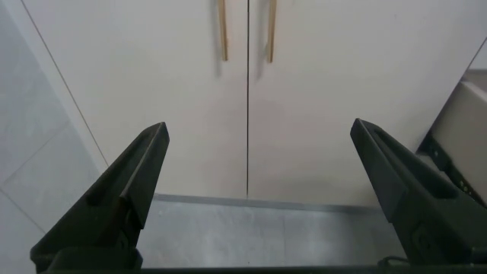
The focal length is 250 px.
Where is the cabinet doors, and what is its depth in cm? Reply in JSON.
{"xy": [343, 99], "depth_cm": 52.8}
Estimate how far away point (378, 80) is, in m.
0.493
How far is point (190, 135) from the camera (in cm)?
62.8
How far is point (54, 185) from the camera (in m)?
0.585
